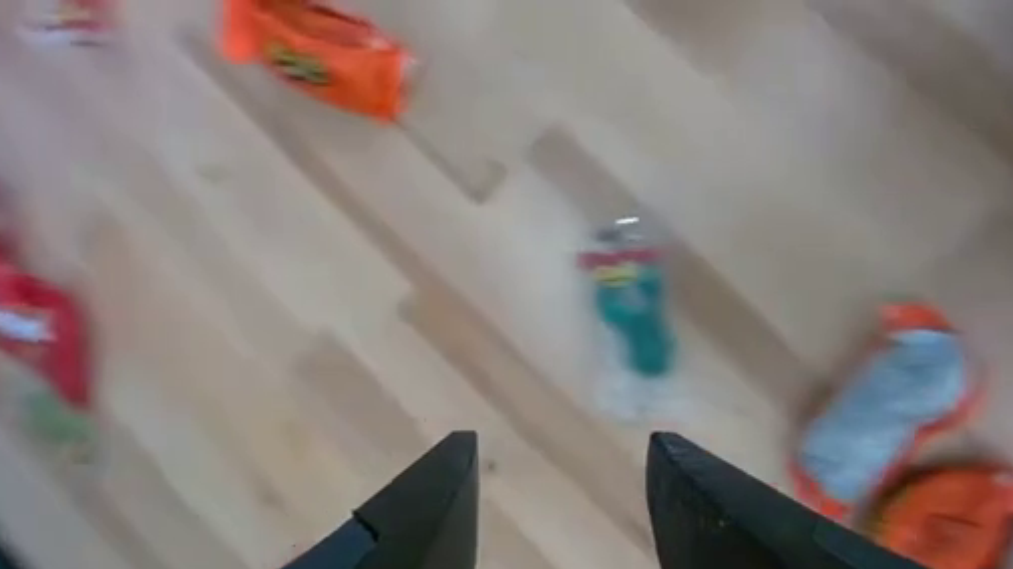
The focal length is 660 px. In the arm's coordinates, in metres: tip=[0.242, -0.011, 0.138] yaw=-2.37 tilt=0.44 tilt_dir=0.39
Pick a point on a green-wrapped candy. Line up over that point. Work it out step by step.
Green-wrapped candy: at (636, 320)
Spot straight below the gripper: (702, 337)
Error right in the image ≈ -0.023 m
Error up in the image ≈ 0.006 m
Image right, in the arm's axes = (cos(yaw), sin(yaw)) = (cos(-2.37), sin(-2.37)) = (-0.717, -0.697)
Image up, in the arm's axes = (-sin(yaw), cos(yaw)) = (0.697, -0.717)
Move = error right × image right + error up × image up = -0.023 × (-0.717, -0.697) + 0.006 × (0.697, -0.717) = (0.021, 0.012) m
New position = tip + move = (0.242, -0.011) + (0.021, 0.012) = (0.263, 0.001) m
Length of the move = √(0.021² + 0.012²) = 0.024 m
Lined up to begin with (within 0.02 m)? 0.024 ≥ 0.02, so no
